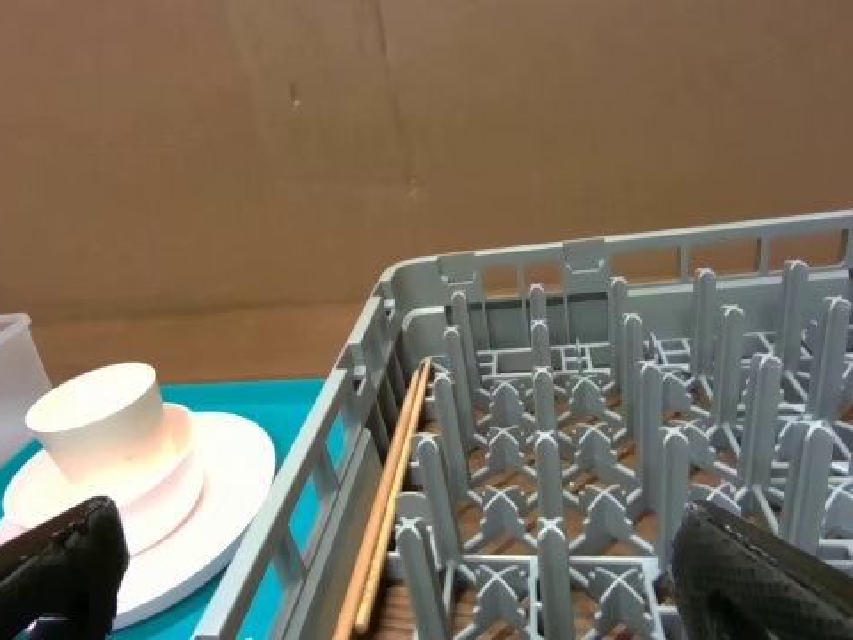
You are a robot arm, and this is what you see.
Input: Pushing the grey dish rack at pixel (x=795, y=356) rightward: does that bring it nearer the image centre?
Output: No
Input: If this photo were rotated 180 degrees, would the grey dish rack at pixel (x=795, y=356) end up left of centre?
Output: Yes
